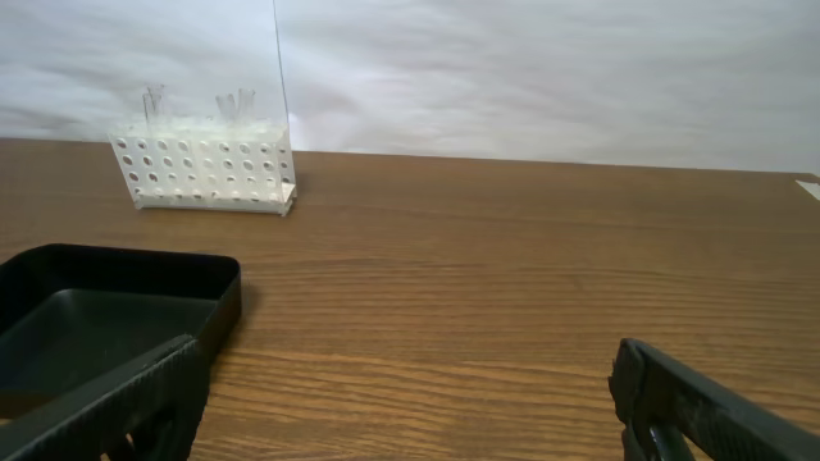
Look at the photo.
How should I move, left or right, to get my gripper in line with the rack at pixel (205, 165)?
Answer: Hmm, left.
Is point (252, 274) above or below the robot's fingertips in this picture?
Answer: In the picture, point (252, 274) is above the robot's fingertips.
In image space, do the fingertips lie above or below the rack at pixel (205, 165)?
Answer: The fingertips appear below the rack at pixel (205, 165) in the picture.
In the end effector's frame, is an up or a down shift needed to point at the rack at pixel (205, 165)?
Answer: Shift down.
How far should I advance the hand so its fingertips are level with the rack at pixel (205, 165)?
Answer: About 35.1 cm, forward only.
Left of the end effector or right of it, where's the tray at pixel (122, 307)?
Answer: left
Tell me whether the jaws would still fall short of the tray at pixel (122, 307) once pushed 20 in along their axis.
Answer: No
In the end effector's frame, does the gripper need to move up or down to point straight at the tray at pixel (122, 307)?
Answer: Move down.
